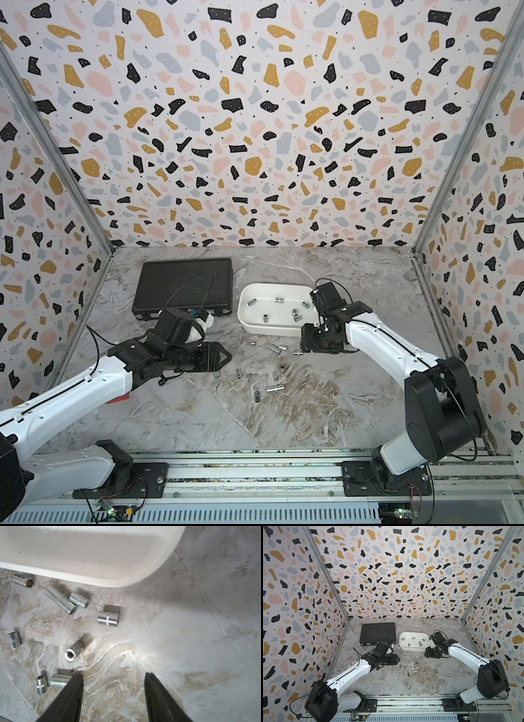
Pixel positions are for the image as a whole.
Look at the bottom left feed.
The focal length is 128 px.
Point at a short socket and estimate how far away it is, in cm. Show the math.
Pixel: (108, 618)
Endpoints: (97, 616), (118, 620)
Size in the image = sqrt((118 - 97)^2 + (620 - 616)^2) = 21 px
Actual size ≈ 2.8 cm
Distance = focal length * actual size / size in the image = 128 * 2.8 / 21 = 17.1 cm
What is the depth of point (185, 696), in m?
0.165
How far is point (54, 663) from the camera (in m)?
0.216
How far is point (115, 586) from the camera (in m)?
0.097
